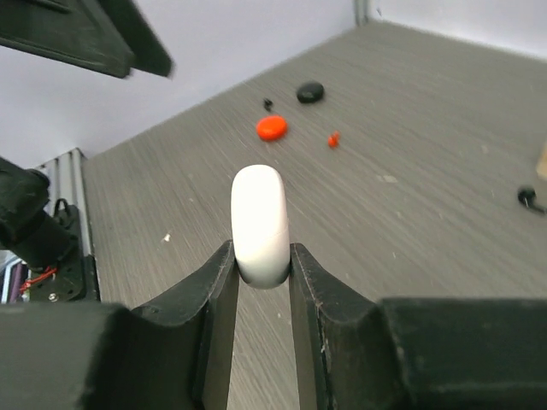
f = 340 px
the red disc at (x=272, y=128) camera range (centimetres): 52.4
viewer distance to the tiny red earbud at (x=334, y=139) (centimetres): 48.1
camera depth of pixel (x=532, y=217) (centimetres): 32.7
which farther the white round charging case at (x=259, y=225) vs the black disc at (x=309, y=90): black disc
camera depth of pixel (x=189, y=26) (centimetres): 64.5
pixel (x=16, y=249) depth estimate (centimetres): 41.0
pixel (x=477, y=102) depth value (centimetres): 46.7
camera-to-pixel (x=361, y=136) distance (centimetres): 48.2
